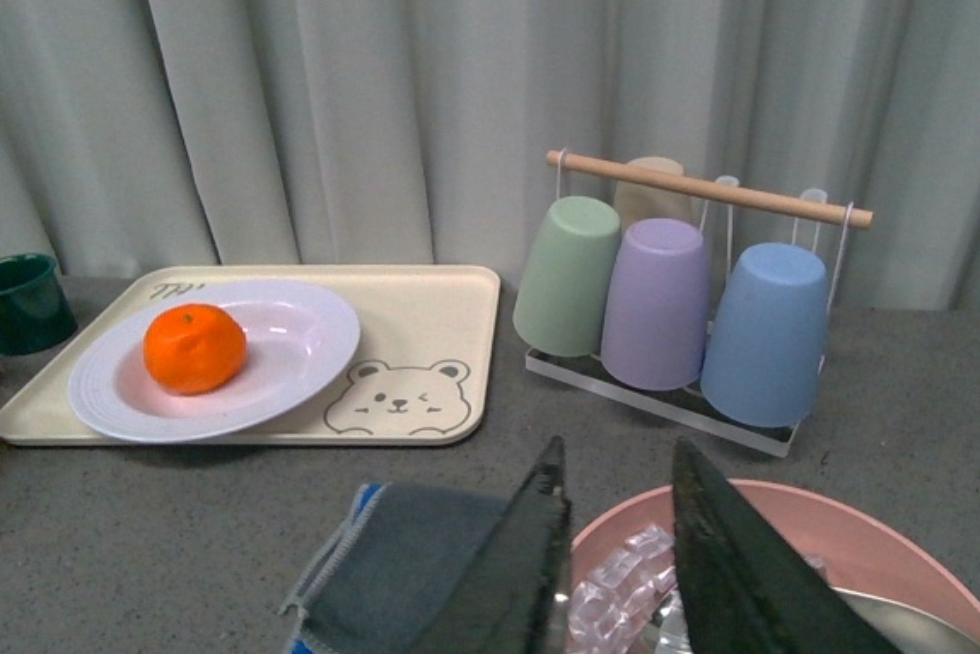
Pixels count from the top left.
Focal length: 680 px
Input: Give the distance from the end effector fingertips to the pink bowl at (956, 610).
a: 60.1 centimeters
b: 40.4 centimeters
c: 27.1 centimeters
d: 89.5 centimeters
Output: c
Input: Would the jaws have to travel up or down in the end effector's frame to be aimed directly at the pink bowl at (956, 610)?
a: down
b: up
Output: a
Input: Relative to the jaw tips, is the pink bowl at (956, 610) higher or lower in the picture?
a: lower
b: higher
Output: a
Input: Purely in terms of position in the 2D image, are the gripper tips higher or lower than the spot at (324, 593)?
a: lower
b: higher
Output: b
